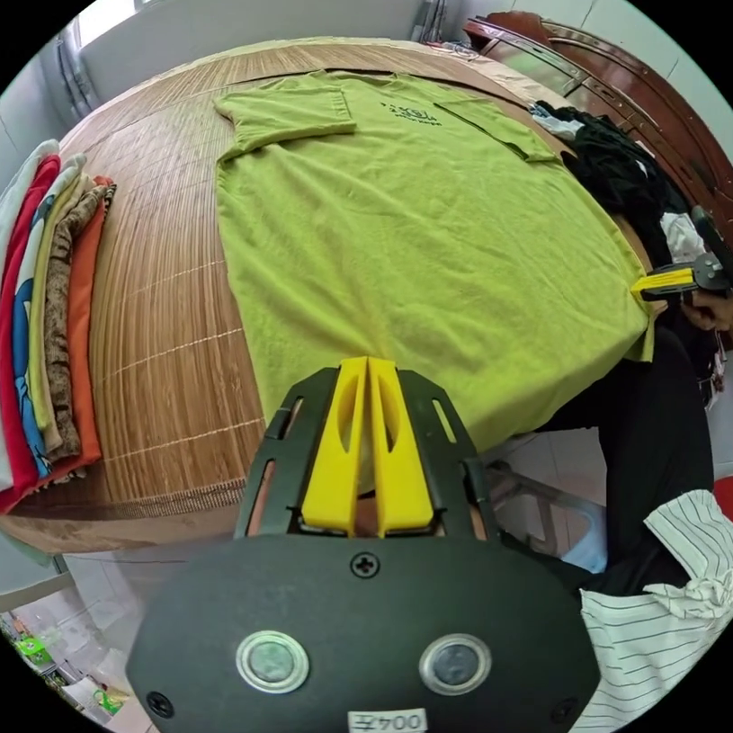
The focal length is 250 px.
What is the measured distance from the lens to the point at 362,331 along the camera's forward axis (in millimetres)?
173

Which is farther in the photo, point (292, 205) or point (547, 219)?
point (547, 219)

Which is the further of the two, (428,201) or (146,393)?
(428,201)

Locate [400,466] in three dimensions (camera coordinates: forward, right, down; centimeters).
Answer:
(7.4, 1.0, 3.0)

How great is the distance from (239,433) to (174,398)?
55 mm

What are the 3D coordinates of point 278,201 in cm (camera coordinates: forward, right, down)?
(19.7, -8.1, -15.1)

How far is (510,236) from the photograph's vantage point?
0.722ft

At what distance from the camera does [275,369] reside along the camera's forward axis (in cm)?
15.7

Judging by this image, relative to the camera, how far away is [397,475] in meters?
0.071

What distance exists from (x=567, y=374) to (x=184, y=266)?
0.343 m

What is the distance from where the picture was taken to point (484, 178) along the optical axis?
250 mm

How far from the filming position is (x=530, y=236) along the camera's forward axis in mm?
230

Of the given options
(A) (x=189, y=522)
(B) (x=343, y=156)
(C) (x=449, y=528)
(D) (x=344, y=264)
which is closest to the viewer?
(C) (x=449, y=528)

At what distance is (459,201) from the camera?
8.83 inches

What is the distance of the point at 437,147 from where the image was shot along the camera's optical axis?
0.256 meters

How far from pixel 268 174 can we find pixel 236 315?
0.167m

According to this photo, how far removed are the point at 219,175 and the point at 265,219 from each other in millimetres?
98

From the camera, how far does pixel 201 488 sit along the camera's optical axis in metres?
0.131

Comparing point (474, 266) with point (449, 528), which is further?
point (474, 266)

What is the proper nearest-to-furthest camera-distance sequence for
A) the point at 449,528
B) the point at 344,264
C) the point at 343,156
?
the point at 449,528 < the point at 344,264 < the point at 343,156

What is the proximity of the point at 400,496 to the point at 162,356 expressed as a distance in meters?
0.184

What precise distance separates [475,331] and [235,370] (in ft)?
0.578

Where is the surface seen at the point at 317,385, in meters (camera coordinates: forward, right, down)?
(0.104, -0.020, 0.008)
